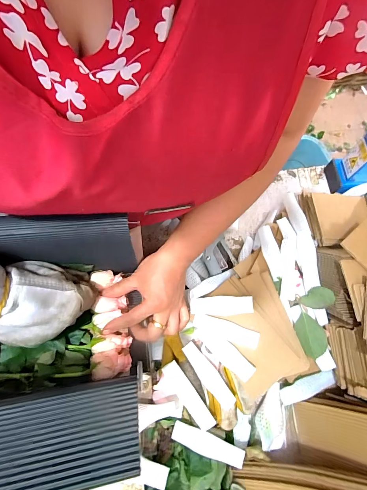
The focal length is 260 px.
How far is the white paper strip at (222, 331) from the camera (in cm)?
36.7
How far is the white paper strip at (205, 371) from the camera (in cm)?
34.6
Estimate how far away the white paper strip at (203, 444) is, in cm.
32.7
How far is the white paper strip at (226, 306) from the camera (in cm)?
37.0
